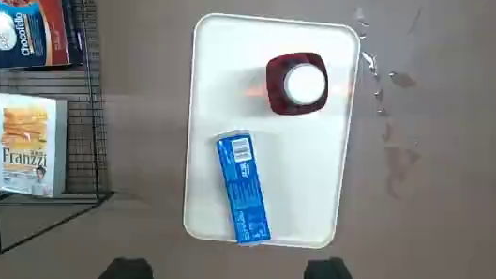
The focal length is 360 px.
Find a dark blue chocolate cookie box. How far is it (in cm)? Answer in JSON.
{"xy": [26, 8], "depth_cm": 51.0}
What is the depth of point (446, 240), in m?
0.646
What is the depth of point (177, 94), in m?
0.599
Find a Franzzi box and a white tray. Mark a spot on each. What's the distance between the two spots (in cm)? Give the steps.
Franzzi box: at (26, 145), depth ≈ 56.5 cm
White tray: at (231, 66), depth ≈ 58.9 cm
Offset in the image plane ≈ 34.4 cm
Depth offset = 58.9 - 56.5 = 2.4 cm
Distance = √(offset in the image plane² + depth offset²) = √(34.4² + 2.4²) = 34.5 cm
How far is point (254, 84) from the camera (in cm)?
59.4
